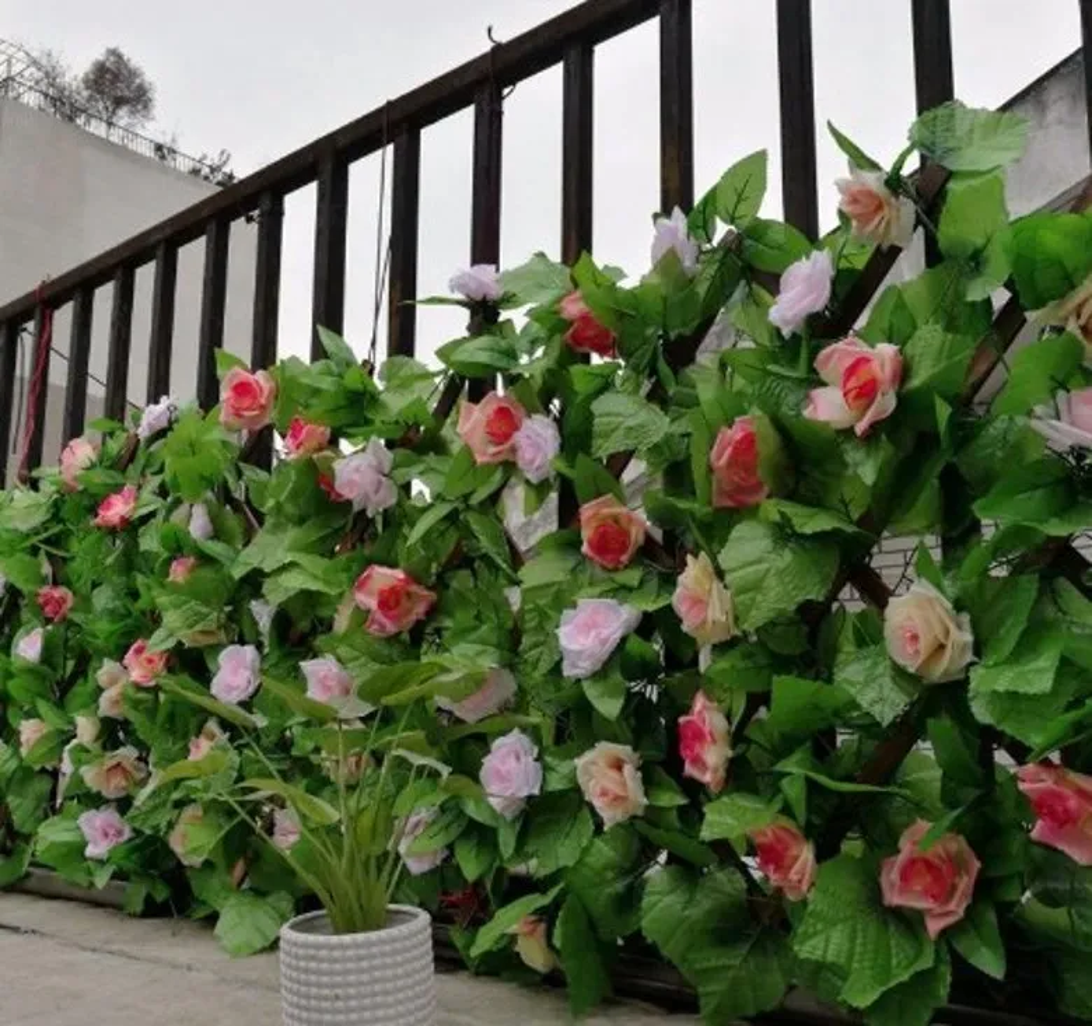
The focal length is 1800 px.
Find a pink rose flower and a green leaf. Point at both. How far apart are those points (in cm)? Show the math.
Pink rose flower: pixel (930, 878), depth ≈ 134.5 cm
Green leaf: pixel (858, 932), depth ≈ 135.7 cm
Gap across the image ≈ 6.7 cm
Depth gap = 135.7 - 134.5 = 1.2 cm
Distance = √(gap across the image² + depth gap²) = √(6.7² + 1.2²) = 6.8 cm
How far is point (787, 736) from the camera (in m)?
1.411
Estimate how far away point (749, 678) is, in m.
1.439
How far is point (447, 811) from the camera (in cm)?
164.0
